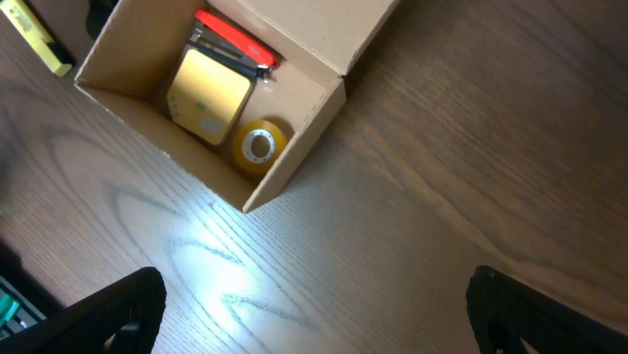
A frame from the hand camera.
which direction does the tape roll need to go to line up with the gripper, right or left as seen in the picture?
Right.

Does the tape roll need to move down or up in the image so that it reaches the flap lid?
Up.

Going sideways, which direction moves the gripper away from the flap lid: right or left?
Left.

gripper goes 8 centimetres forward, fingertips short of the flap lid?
Yes.

